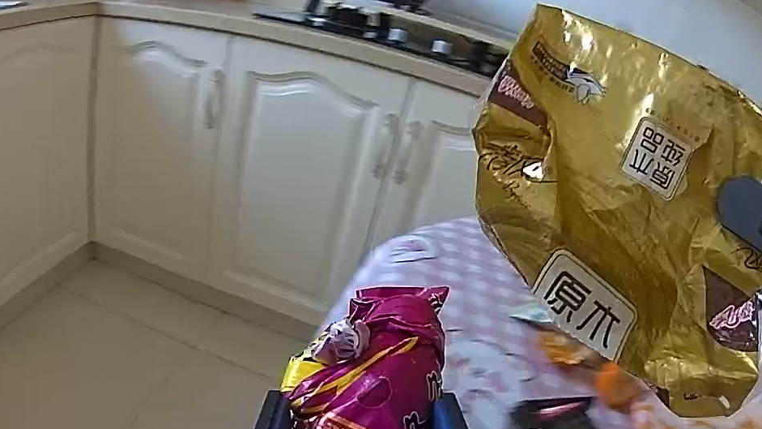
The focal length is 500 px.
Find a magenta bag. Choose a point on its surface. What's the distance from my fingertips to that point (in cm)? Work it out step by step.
Where the fingertips would meet: at (357, 411), depth ≈ 13.1 cm
Magenta bag: at (361, 392), depth ≈ 11.5 cm
Ahead = object depth − fingertip depth = 11.5 − 13.1 = -1.6 cm
Right of the fingertips ≈ 0.1 cm
Down from the fingertips ≈ -0.9 cm
Total distance = √(ahead² + right² + down²) = √((-1.6)² + 0.1² + (-0.9)²) = 1.8 cm
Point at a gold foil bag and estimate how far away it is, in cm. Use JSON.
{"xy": [609, 147], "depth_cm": 14.8}
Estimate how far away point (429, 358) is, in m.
0.130
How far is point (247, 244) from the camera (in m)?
1.250
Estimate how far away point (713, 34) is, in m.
1.127
